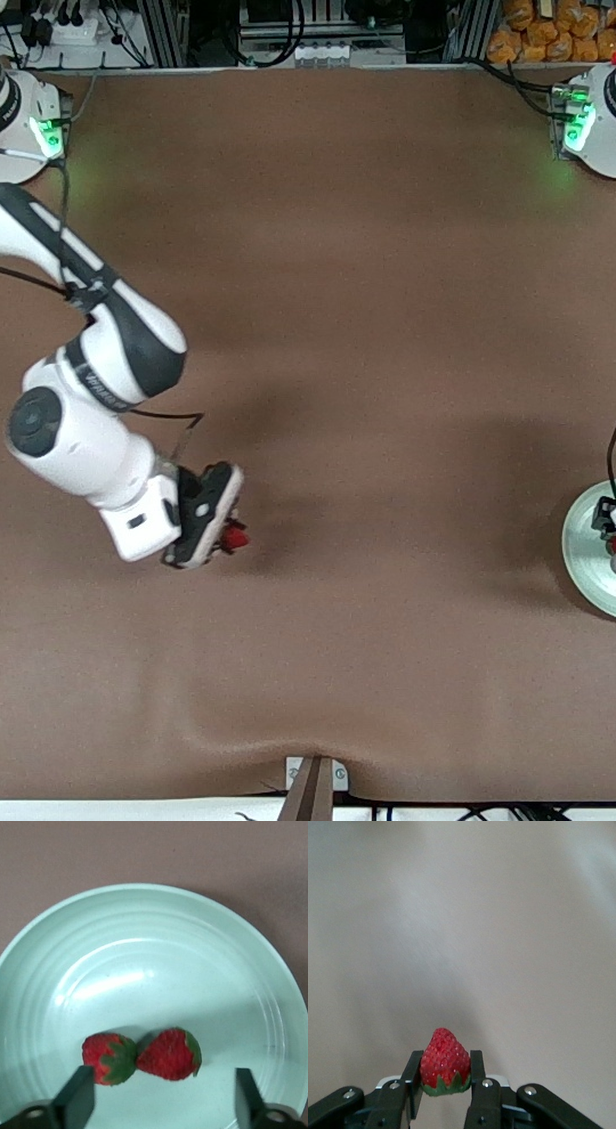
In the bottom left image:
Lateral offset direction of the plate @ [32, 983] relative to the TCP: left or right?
Left.
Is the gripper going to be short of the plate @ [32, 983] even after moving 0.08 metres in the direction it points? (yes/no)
No.
